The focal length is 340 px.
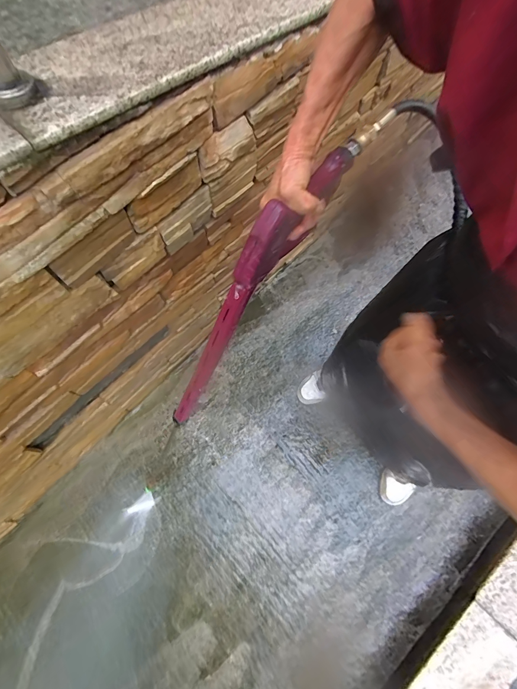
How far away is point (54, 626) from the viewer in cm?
106.3

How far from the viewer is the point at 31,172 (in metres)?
0.420

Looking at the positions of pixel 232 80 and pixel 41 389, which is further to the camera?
pixel 41 389

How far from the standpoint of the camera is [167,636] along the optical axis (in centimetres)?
104.3

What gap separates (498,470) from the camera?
306mm

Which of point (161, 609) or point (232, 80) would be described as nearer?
point (232, 80)

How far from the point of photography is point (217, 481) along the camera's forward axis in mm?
1133

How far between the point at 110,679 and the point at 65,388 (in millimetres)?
927

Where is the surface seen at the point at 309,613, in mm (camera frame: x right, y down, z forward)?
(154, 819, 1026)

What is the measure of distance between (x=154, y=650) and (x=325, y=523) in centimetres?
64.7

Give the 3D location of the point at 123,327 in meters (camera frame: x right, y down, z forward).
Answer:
(-0.318, -0.040, 0.796)

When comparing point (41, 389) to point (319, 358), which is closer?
point (41, 389)

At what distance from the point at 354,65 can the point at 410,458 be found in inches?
30.76

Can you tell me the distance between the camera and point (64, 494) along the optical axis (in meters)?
1.160

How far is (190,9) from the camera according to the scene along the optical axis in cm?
54.9

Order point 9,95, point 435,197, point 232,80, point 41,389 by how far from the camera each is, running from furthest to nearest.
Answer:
point 435,197, point 41,389, point 232,80, point 9,95

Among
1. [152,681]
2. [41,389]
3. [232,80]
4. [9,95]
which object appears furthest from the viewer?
[152,681]

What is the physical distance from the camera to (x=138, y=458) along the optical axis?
3.905 ft

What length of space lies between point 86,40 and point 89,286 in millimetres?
361

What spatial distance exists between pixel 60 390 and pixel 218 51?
0.746m

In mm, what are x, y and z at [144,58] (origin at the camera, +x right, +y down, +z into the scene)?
(-161, -406, 477)

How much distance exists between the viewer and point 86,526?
1133 millimetres

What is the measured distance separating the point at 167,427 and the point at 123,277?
26.83 inches
